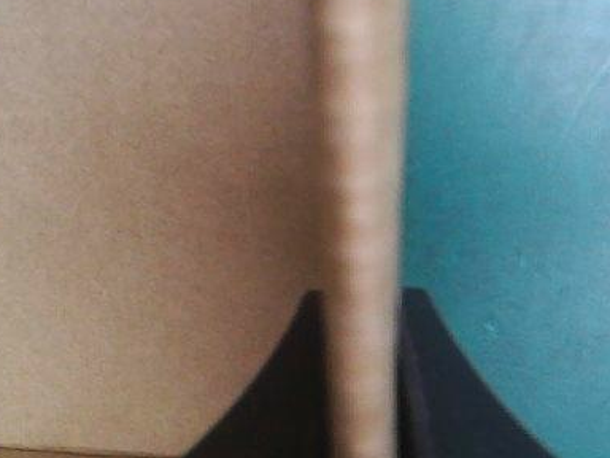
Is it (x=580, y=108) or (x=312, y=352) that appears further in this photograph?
(x=580, y=108)

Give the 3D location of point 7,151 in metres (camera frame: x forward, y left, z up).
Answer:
(0.172, 0.063, 0.017)

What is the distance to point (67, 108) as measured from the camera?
0.167 metres

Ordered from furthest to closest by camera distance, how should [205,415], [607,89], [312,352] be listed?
[205,415] → [607,89] → [312,352]

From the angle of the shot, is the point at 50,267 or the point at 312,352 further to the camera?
the point at 50,267

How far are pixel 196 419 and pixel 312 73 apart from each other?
8.3 cm

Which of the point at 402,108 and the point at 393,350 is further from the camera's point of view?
the point at 402,108

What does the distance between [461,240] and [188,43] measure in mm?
71

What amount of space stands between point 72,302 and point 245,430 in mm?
107

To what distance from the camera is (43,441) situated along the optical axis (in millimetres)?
193

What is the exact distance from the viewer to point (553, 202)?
0.534 feet

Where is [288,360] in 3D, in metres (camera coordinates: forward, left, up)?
(0.098, 0.002, -0.016)

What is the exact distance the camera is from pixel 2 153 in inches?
6.79

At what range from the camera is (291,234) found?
169 mm

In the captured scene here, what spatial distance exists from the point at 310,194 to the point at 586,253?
2.36 inches

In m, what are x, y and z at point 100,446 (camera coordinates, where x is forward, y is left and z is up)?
(0.191, 0.046, -0.049)

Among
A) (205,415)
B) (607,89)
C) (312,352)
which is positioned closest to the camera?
(312,352)

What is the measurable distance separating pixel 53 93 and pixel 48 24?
0.014m

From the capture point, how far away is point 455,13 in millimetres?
153

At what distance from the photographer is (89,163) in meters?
0.170

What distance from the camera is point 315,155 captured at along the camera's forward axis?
0.529 feet

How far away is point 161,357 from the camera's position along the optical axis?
18.2 cm

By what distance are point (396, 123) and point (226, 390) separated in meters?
0.072
